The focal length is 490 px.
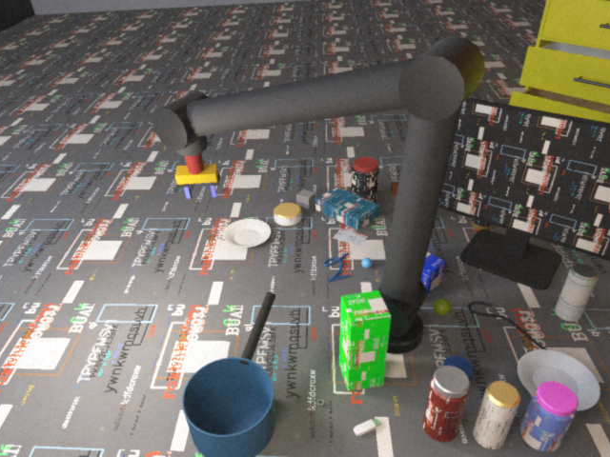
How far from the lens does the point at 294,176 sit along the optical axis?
1.724 metres

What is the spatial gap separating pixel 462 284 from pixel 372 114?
3.575 feet

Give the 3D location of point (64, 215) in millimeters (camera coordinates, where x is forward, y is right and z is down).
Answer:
(1559, -795, -43)

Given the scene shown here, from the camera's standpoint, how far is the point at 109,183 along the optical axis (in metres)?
1.724

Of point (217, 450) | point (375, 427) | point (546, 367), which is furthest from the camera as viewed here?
point (546, 367)

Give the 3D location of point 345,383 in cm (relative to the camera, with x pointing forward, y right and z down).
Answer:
(102.1, 8.3, 32.1)

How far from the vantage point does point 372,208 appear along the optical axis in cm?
147.4

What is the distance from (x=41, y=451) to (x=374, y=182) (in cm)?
110.0

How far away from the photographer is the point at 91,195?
1657 mm

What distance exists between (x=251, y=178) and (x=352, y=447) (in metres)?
1.038

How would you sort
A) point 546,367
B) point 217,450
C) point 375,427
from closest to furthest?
1. point 217,450
2. point 375,427
3. point 546,367

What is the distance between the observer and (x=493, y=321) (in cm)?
115.7

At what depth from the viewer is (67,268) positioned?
134.0cm

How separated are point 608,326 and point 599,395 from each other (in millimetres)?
228

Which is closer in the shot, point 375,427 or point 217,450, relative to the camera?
point 217,450

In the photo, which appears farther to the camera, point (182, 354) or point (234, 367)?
point (182, 354)

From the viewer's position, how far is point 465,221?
4.856 feet

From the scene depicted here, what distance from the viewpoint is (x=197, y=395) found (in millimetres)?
956

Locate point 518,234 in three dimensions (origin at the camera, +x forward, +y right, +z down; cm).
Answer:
(129.4, 54.4, 1.5)

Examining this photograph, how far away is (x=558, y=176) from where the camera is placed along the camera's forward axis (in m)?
1.152

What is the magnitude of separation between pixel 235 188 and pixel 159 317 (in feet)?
2.037

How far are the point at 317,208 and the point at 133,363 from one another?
0.731 metres
